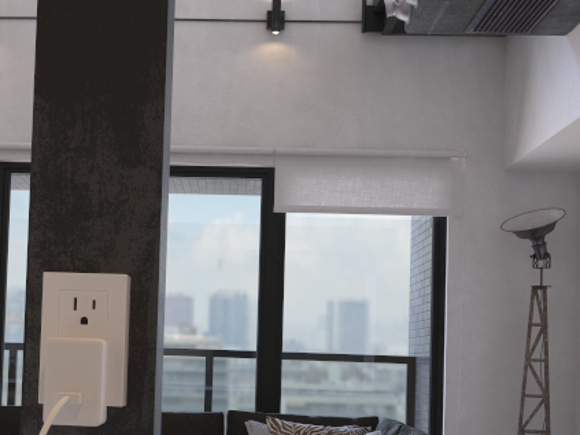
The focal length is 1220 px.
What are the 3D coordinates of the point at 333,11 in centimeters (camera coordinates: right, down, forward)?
(23, -115, 699)

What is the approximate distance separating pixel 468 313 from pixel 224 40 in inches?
80.1

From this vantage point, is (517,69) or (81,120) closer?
(81,120)

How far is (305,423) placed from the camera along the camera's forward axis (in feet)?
20.5

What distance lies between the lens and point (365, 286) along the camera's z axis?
272 inches

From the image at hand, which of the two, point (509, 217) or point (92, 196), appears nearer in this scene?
point (92, 196)

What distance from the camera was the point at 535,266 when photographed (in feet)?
22.5

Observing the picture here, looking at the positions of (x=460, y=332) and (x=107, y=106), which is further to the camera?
(x=460, y=332)

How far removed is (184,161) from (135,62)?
19.5 ft

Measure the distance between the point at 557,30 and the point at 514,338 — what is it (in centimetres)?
189

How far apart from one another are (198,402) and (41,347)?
6.00m

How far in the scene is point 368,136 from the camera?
6914 mm

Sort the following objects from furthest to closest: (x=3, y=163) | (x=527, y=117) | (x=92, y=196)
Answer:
(x=3, y=163) → (x=527, y=117) → (x=92, y=196)

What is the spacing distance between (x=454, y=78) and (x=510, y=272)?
1.11 meters

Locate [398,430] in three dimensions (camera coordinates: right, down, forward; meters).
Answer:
(0.48, 0.96, 5.53)

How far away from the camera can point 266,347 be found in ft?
22.3

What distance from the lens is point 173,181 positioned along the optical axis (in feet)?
22.7

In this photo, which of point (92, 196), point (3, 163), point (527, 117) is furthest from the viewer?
point (3, 163)

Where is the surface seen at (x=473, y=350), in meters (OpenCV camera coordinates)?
(0.99, 0.73, 6.80)

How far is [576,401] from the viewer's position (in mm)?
6755

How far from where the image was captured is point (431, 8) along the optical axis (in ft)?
17.5

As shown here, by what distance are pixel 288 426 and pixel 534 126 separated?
75.4 inches

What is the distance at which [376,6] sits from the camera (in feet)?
22.3
